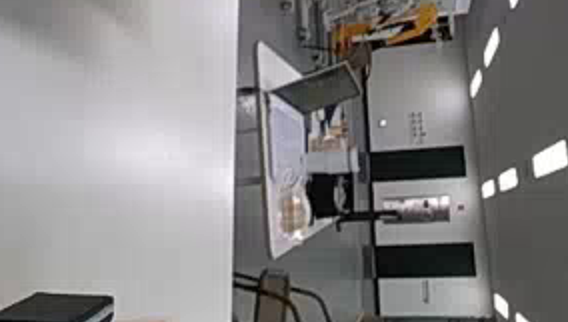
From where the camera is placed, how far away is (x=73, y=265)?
14.22 inches

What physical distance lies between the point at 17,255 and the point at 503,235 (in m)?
8.779

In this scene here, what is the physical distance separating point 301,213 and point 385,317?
999.0cm

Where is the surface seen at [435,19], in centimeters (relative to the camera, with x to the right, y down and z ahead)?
(216.8, -204.1, 595.3)

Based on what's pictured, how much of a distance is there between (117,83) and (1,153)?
0.140 metres

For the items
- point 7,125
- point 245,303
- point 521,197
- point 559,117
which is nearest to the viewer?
point 7,125

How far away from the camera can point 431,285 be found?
397.33 inches

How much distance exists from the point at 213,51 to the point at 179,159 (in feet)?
0.634

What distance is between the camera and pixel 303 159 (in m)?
1.535

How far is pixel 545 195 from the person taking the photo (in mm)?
5207

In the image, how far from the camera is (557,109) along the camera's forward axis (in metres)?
4.512

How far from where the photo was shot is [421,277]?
10.204 meters

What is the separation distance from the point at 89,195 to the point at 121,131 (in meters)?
0.072

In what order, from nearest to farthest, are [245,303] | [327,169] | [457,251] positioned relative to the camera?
1. [327,169]
2. [245,303]
3. [457,251]

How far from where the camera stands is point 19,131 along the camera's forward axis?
0.317m

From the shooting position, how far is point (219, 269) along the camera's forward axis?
0.621 m

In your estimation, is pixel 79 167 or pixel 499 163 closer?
pixel 79 167

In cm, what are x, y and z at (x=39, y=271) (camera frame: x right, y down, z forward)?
(-17.4, 7.8, 33.1)

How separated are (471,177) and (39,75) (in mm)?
10658

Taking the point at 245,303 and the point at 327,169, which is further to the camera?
the point at 245,303

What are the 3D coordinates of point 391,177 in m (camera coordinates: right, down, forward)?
(2.648, 0.389, 10.572)

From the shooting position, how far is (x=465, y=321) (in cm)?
976.5
